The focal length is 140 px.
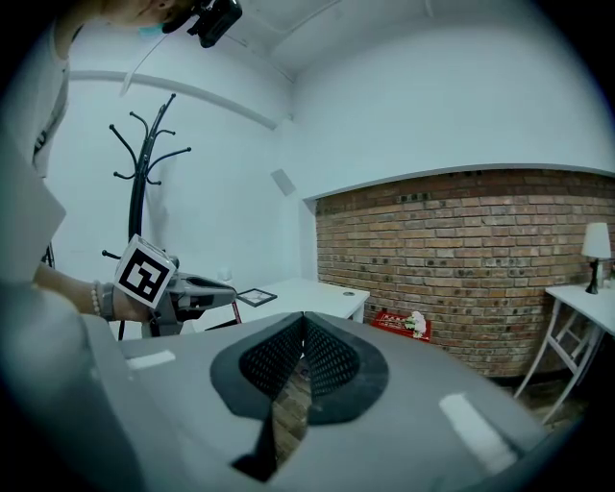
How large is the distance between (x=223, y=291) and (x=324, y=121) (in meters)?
1.303

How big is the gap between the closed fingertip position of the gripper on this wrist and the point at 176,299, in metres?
0.181

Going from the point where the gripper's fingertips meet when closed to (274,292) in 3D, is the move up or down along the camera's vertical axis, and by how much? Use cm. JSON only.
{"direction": "down", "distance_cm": 23.5}

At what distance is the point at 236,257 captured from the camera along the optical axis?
0.879m

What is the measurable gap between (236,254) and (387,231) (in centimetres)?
97.7

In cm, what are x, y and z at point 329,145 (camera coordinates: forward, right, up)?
(93.9, 16.0, 71.1)

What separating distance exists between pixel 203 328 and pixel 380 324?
89.3 cm

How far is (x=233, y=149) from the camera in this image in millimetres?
837

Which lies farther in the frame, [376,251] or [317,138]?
[317,138]

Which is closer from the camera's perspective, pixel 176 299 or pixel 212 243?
pixel 176 299

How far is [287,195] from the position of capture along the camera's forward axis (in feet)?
3.822

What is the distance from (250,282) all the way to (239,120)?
1212 millimetres

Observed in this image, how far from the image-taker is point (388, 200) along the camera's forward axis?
0.840 metres

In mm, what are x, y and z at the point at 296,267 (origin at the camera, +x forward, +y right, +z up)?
(1129, -84, -196)

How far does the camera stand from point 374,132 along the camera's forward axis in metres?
0.724

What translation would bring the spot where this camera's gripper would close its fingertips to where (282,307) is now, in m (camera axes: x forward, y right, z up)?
(0.519, -0.108, -0.241)

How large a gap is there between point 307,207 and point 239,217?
1.819 ft

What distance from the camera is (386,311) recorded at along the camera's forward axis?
84.8cm

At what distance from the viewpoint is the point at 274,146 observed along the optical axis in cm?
109.5

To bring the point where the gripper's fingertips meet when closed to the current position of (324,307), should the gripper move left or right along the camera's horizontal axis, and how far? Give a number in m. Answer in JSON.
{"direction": "right", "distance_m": 0.084}

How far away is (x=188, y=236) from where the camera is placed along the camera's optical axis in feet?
2.186

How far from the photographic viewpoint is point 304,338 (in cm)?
10.0

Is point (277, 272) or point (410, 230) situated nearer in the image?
point (410, 230)

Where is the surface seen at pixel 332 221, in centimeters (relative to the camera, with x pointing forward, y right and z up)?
(113.1, 19.7, 16.9)

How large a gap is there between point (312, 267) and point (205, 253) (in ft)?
2.642

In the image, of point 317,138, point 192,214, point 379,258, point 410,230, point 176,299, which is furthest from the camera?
point 317,138

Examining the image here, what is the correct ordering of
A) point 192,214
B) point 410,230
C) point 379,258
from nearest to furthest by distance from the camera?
point 192,214
point 410,230
point 379,258
